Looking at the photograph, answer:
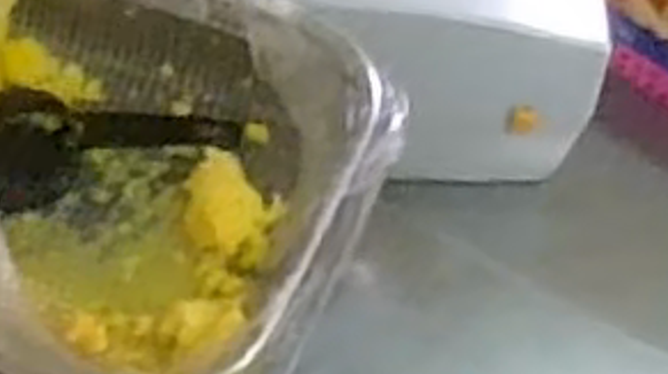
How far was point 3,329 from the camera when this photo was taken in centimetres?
53.2

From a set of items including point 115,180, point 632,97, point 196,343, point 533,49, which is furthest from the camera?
point 632,97

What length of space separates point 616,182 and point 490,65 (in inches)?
5.43

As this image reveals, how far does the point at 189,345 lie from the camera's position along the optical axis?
57.9 centimetres

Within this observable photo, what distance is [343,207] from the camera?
1.921 ft

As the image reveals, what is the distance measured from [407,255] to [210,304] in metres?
0.222

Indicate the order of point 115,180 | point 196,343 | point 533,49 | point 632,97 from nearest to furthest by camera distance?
point 196,343, point 115,180, point 533,49, point 632,97

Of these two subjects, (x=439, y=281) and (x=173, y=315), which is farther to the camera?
(x=439, y=281)

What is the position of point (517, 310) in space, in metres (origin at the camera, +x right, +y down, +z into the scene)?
(0.093, 0.063, 0.709)

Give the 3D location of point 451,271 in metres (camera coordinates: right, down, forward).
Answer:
(0.066, 0.048, 0.790)

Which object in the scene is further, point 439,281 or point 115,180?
point 439,281

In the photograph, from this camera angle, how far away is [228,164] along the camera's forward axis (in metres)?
0.638

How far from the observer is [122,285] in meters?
0.614

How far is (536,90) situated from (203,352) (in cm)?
27.4

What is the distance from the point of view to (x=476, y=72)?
0.747m

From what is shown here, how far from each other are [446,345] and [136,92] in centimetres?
20.4

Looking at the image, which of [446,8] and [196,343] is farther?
[446,8]

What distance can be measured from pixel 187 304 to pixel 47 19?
166 millimetres

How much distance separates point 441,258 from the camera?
79.3 centimetres

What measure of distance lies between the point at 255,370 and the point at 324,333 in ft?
0.560

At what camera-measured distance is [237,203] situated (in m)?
0.621

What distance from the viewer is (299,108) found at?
61.8 cm

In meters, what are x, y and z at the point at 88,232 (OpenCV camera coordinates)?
(-0.117, 0.022, 0.641)
